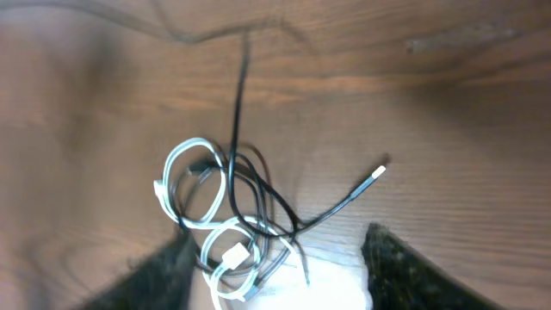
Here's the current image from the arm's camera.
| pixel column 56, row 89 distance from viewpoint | 18.3 in |
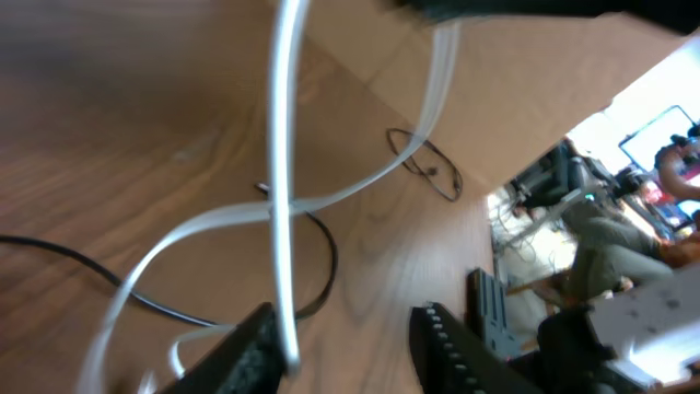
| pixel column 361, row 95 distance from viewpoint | 30.6 in |
